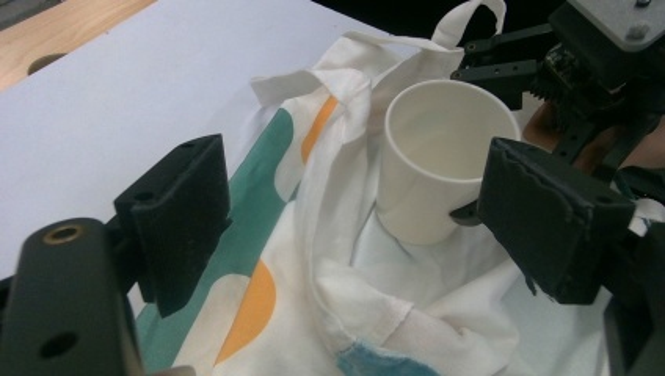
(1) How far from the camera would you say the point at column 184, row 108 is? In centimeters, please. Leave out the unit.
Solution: 30.6
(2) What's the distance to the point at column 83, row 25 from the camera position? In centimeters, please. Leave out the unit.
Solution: 37.5
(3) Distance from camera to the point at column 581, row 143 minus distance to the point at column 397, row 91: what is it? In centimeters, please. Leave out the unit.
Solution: -7.8
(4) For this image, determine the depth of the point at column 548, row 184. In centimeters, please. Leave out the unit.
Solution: 7.8
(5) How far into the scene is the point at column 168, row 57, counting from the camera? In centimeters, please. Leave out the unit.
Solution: 33.9
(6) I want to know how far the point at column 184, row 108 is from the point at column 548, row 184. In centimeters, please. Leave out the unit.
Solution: 30.1
